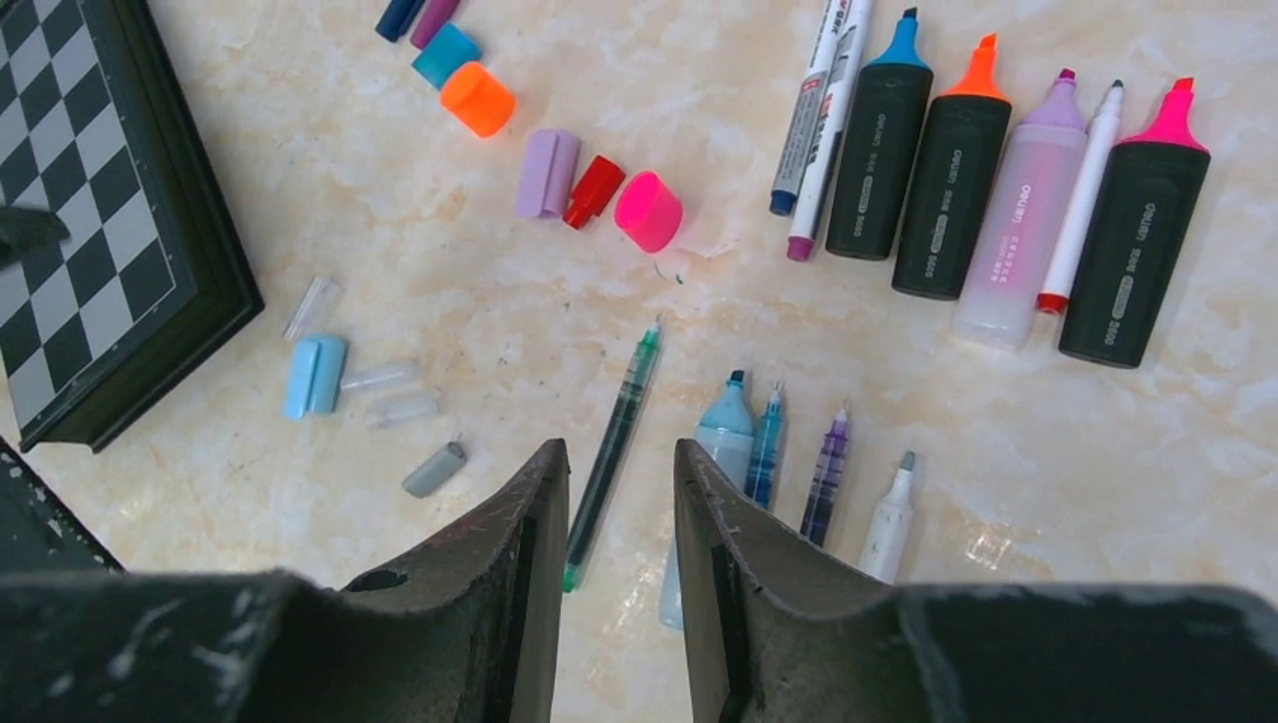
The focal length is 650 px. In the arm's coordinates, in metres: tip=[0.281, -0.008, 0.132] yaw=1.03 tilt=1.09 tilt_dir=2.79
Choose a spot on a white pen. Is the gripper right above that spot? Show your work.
White pen: at (1102, 128)
Spot straight below the gripper: (731, 471)
Offset right in the image: about 0.138 m
Offset up in the image: about 0.116 m
Image right, in the arm's axes = (cos(yaw), sin(yaw)) = (cos(1.03), sin(1.03)) = (0.515, 0.857)
Image up, in the arm's axes = (-sin(yaw), cos(yaw)) = (-0.857, 0.515)
Move = offset right * image right + offset up * image up = 0.138 * (0.515, 0.857) + 0.116 * (-0.857, 0.515) = (-0.028, 0.178) m
Target = tip + move = (0.281, -0.008) + (-0.028, 0.178) = (0.253, 0.170) m
Length of the move = sqrt((-0.028)^2 + 0.178^2) = 0.180 m
Lined up (within 0.02 m)? 0.180 >= 0.02, so no
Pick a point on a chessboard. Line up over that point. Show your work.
Chessboard: at (125, 300)
Spot straight below the gripper: (731, 471)
Offset right in the image: about -0.328 m
Offset up in the image: about 0.094 m
Image right, in the arm's axes = (cos(yaw), sin(yaw)) = (cos(1.03), sin(1.03)) = (0.515, 0.857)
Image up, in the arm's axes = (-sin(yaw), cos(yaw)) = (-0.857, 0.515)
Move = offset right * image right + offset up * image up = -0.328 * (0.515, 0.857) + 0.094 * (-0.857, 0.515) = (-0.249, -0.233) m
Target = tip + move = (0.281, -0.008) + (-0.249, -0.233) = (0.032, -0.241) m
Length of the move = sqrt((-0.249)^2 + (-0.233)^2) = 0.341 m
Lined up to begin with (within 0.02 m)? 0.341 >= 0.02, so no
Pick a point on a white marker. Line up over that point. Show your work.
White marker: at (832, 121)
Spot straight below the gripper: (731, 471)
Offset right in the image: about 0.048 m
Offset up in the image: about 0.136 m
Image right, in the arm's axes = (cos(yaw), sin(yaw)) = (cos(1.03), sin(1.03)) = (0.515, 0.857)
Image up, in the arm's axes = (-sin(yaw), cos(yaw)) = (-0.857, 0.515)
Move = offset right * image right + offset up * image up = 0.048 * (0.515, 0.857) + 0.136 * (-0.857, 0.515) = (-0.092, 0.111) m
Target = tip + move = (0.281, -0.008) + (-0.092, 0.111) = (0.189, 0.103) m
Length of the move = sqrt((-0.092)^2 + 0.111^2) = 0.144 m
Lined up to begin with (within 0.02 m)? 0.144 >= 0.02, so no
